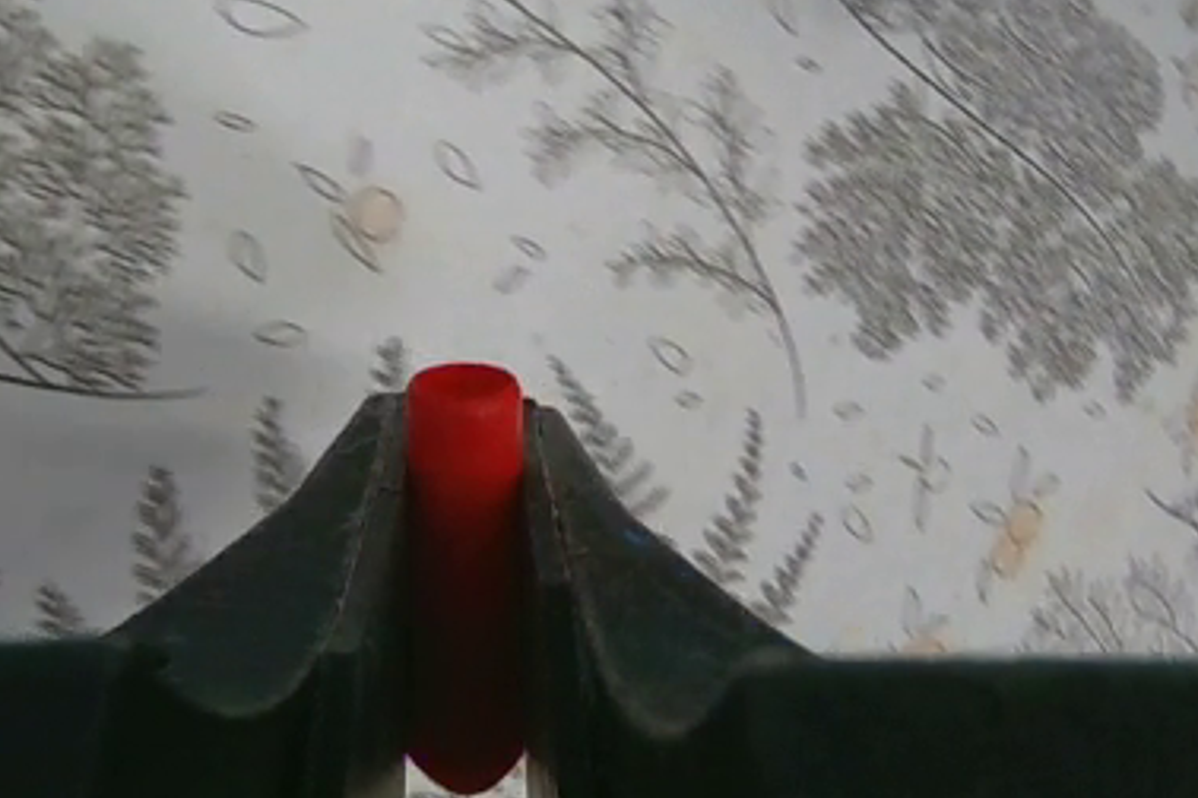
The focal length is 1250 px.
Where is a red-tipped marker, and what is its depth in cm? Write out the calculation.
Position in the image: (464, 413)
Edges: (464, 365), (468, 793)
Apparent span = √((468 − 464)² + (793 − 365)²) = 428 px
True span ≈ 4.2 cm
Depth = focal length × true span ÷ apparent span = 1250 × 4.2 ÷ 428 = 12.3 cm
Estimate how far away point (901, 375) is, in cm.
23.2
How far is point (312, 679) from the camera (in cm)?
7.0
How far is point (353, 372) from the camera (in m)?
0.180
